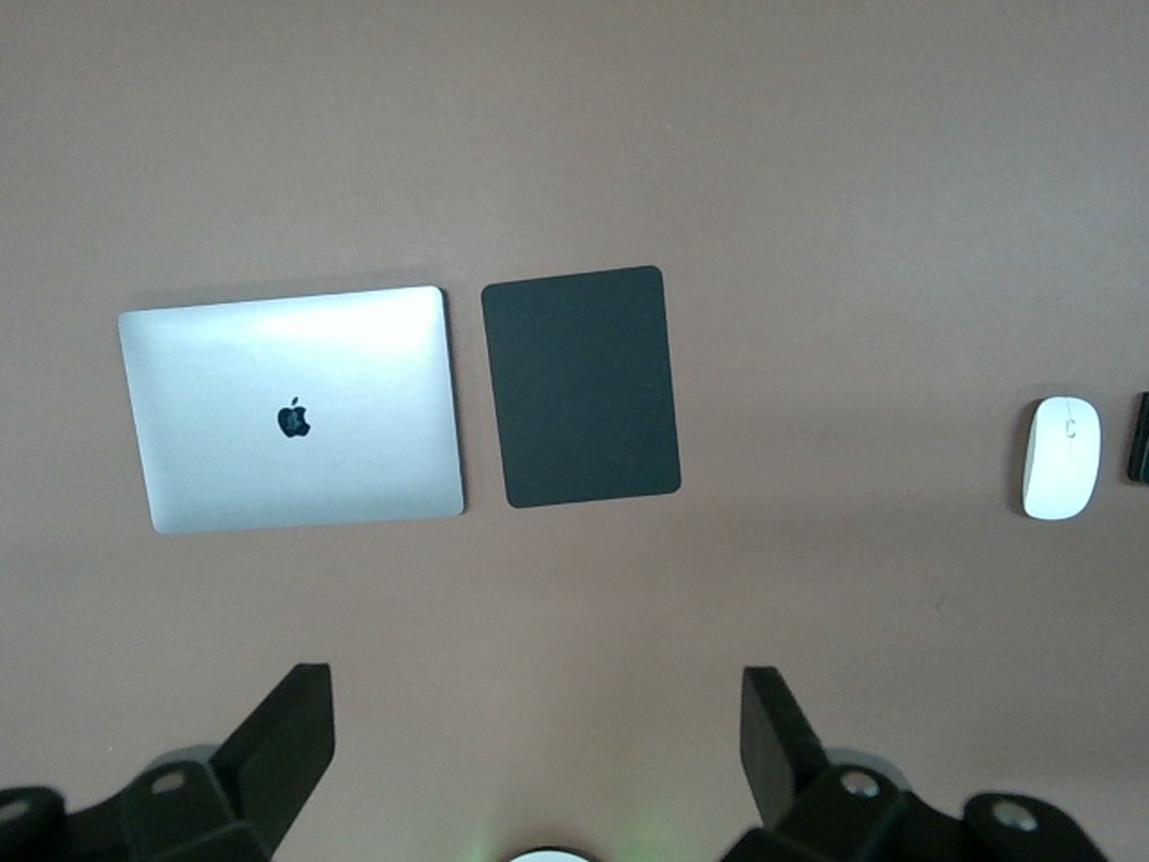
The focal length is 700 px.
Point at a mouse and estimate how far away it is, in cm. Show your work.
Location: (1061, 457)
Edge pixels: (1054, 520), (1071, 397)
Span in pixels = √((1071 - 1054)² + (520 - 397)²) = 124 px
Actual span ≈ 11.3 cm
Distance from the camera = focal length × actual span / span in pixels = 700 × 11.3 / 124 = 63.8 cm
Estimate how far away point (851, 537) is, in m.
0.656
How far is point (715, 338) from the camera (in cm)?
63.2
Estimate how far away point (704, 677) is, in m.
0.680
